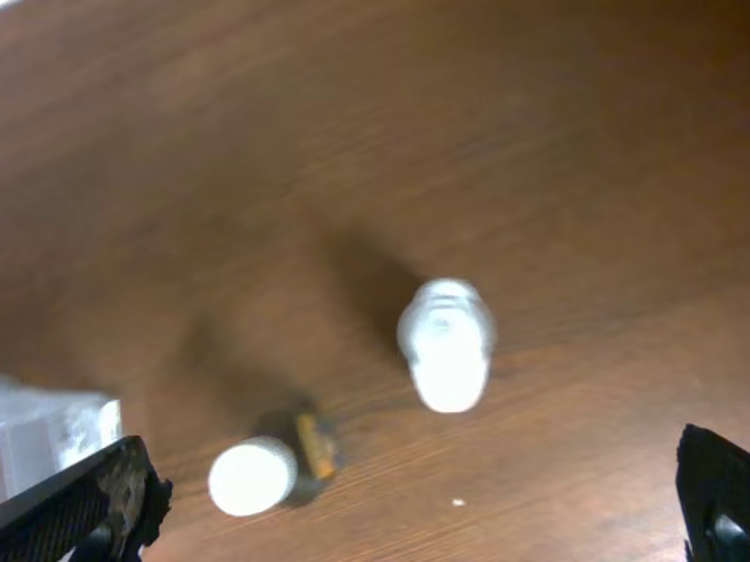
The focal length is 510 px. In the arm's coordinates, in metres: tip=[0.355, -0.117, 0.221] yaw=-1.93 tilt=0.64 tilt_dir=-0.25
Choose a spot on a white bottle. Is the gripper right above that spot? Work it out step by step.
White bottle: at (449, 383)
Going straight down, the gripper lands at: (424, 409)
Gap right in the picture ≈ 0.013 m
Gap up in the picture ≈ 0.017 m
Picture right, in the arm's axes = (cos(yaw), sin(yaw)) = (cos(-1.93), sin(-1.93)) = (-0.352, -0.936)
Picture up, in the arm's axes = (-sin(yaw), cos(yaw)) = (0.936, -0.352)
Move = gap right * picture right + gap up * picture up = 0.013 * (-0.352, -0.936) + 0.017 * (0.936, -0.352) = (0.011, -0.018) m
New position = tip + move = (0.355, -0.117) + (0.011, -0.018) = (0.366, -0.135) m
Distance to move = sqrt(0.011^2 + (-0.018)^2) = 0.021 m
Lined up (within 0.02 m)? 0.021 >= 0.02, so no
